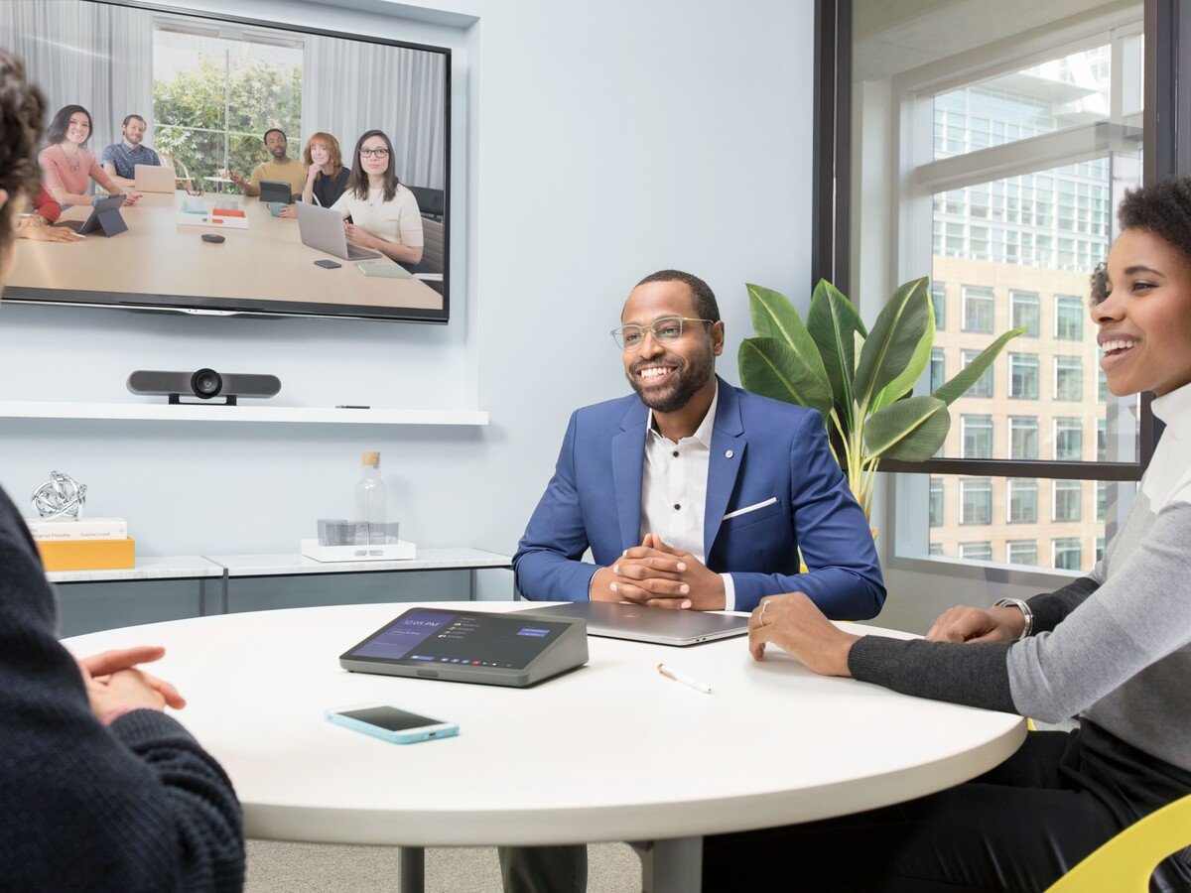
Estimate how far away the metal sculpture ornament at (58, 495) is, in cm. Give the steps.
Opposite edges: (31, 496), (86, 496)
True size parallel to the image plane ≈ 17.0 cm
Size in the image = 86 − 31 = 55 px
Focal length ≈ 1070 px
Depth = focal length × true size / size in the image = 1070 × 17.0 / 55 = 330.7 cm
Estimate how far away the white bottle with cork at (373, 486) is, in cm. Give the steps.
Opposite edges: (372, 451), (372, 522)
True size parallel to the image plane ≈ 26.0 cm
Size in the image = 522 − 451 = 71 px
Depth = focal length × true size / size in the image = 1070 × 26.0 / 71 = 391.8 cm
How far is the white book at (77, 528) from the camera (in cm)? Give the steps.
Opposite edges: (29, 530), (127, 528)
True size parallel to the image plane ≈ 28.9 cm
Size in the image = √((127 − 29)² + (530 − 528)²) = 98 px
Depth = focal length × true size / size in the image = 1070 × 28.9 / 98 = 315.5 cm
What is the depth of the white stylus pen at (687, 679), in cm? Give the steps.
Opposite edges: (656, 667), (711, 693)
True size parallel to the image plane ≈ 7.3 cm
Size in the image = √((711 − 656)² + (693 − 667)²) = 61 px
Depth = focal length × true size / size in the image = 1070 × 7.3 / 61 = 128.0 cm
